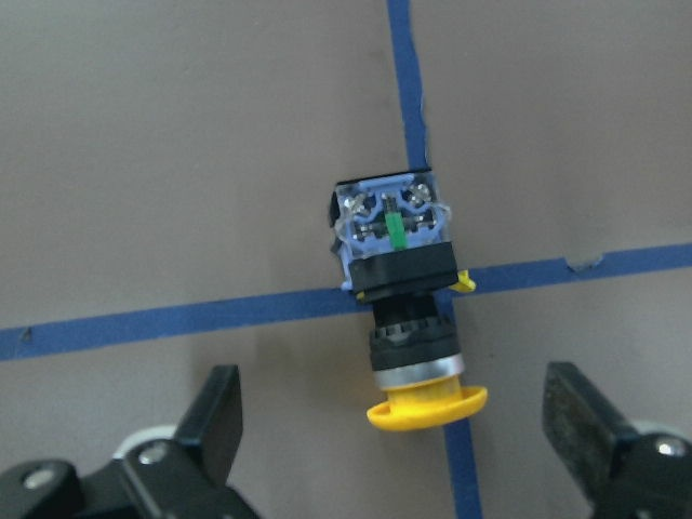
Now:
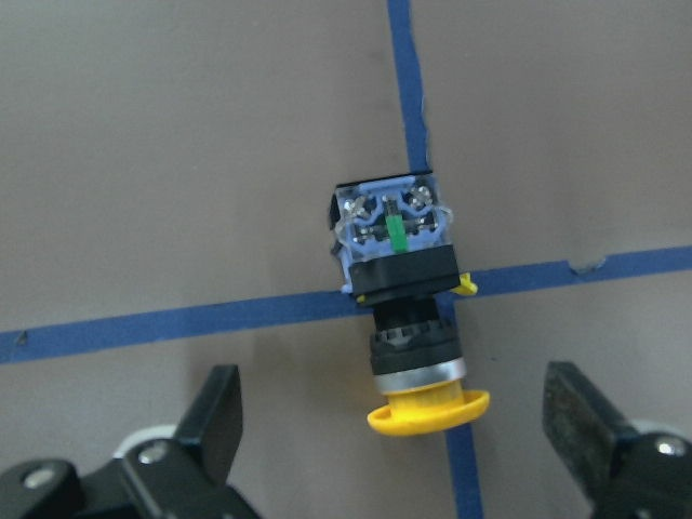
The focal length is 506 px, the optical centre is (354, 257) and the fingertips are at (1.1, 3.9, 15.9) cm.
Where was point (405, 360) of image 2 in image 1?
[404, 356]
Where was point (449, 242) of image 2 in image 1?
[447, 239]
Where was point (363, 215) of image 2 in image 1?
[363, 212]
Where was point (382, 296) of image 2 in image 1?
[381, 293]
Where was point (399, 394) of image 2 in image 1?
[398, 389]
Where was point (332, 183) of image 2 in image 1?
[332, 180]
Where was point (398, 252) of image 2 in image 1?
[397, 249]
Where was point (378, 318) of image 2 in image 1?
[378, 315]
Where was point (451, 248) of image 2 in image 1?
[449, 245]
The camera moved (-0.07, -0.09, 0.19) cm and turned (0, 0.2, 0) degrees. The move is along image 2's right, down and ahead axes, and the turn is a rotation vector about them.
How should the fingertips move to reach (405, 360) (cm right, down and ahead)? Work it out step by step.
Same point in image 1: (404, 356)
Lens distortion: small
Without the rotation = (404, 356) rotated by (0, -0.2, 0) degrees = (402, 356)
Shift in y = 356 - 360 = -4 px, too small to triangulate
Depth ≈ 15.1 cm
Right of the camera = (x - centre x) * depth / focal length = (405 - 354) * 15.1 / 506 = 1.5 cm
Down from the camera = (y - centre y) * depth / focal length = (360 - 257) * 15.1 / 506 = 3.1 cm
From the fingertips = (right, down, depth) - fingertips = (1.5, 3.1, 15.1) - (1.1, 3.9, 15.9) = (0.4, -0.8, -0.8) cm
Would the fingertips close on that exact spot? yes
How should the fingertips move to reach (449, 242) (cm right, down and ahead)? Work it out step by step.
Same point in image 1: (447, 239)
Lens distortion: small
Without the rotation = (447, 239) rotated by (0, -0.2, 0) degrees = (445, 239)
Shift in x = 445 - 449 = -4 px, too small to triangulate
Depth ≈ 15.8 cm
Right of the camera = (x - centre x) * depth / focal length = (449 - 354) * 15.8 / 506 = 3.0 cm
Down from the camera = (y - centre y) * depth / focal length = (242 - 257) * 15.8 / 506 = -0.5 cm
From the fingertips = (right, down, depth) - fingertips = (3.0, -0.5, 15.8) - (1.1, 3.9, 15.9) = (1.9, -4.4, -0.1) cm
Would the fingertips close on that exact spot? no
